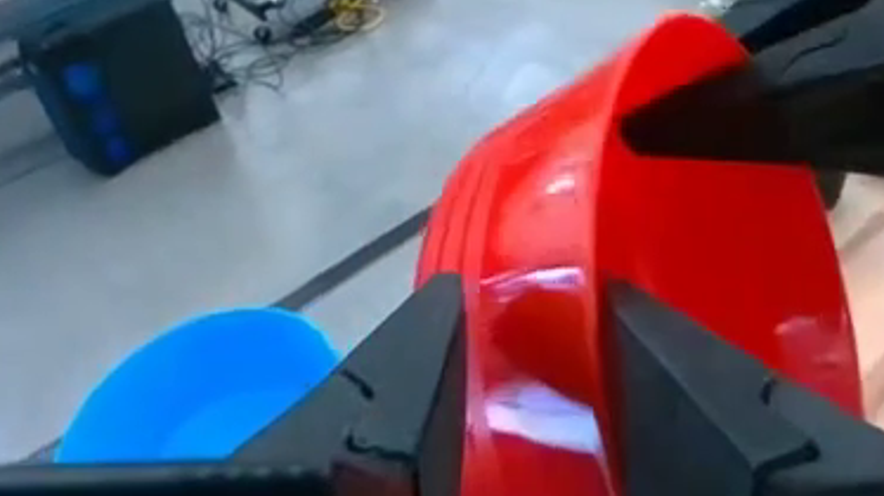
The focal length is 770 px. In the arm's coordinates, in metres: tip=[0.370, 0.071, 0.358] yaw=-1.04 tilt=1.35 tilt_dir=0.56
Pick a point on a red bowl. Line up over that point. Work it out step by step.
Red bowl: pixel (568, 216)
Where the gripper would land: (538, 310)
Offset right in the image ≈ 0.006 m
Offset up in the image ≈ 0.008 m
Image right, in the arm's axes = (cos(yaw), sin(yaw)) = (cos(-1.04), sin(-1.04)) = (0.506, -0.862)
Image up, in the arm's axes = (-sin(yaw), cos(yaw)) = (0.862, 0.506)
Move = offset right · image right + offset up · image up = 0.006 · (0.506, -0.862) + 0.008 · (0.862, 0.506) = (0.010, -0.001) m
Target = tip + move = (0.370, 0.071) + (0.010, -0.001) = (0.380, 0.070) m
Distance to move = √(0.010² + (-0.001)²) = 0.010 m
Lined up before the move (within 0.02 m)? 0.010 < 0.02, so yes
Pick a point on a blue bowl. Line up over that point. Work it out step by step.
Blue bowl: pixel (232, 367)
Where the gripper would land: (538, 310)
Offset right in the image ≈ -0.142 m
Offset up in the image ≈ 0.171 m (as if seen from straight overhead; perspective puts the point's pixel below the landing spot)
Image right, in the arm's axes = (cos(yaw), sin(yaw)) = (cos(-1.04), sin(-1.04)) = (0.506, -0.862)
Image up, in the arm's axes = (-sin(yaw), cos(yaw)) = (0.862, 0.506)
Move = offset right · image right + offset up · image up = -0.142 · (0.506, -0.862) + 0.171 · (0.862, 0.506) = (0.076, 0.209) m
Target = tip + move = (0.370, 0.071) + (0.076, 0.209) = (0.446, 0.280) m
Distance to move = √(0.076² + 0.209²) = 0.222 m
Lined up before the move (within 0.02 m)? 0.222 ≥ 0.02, so no
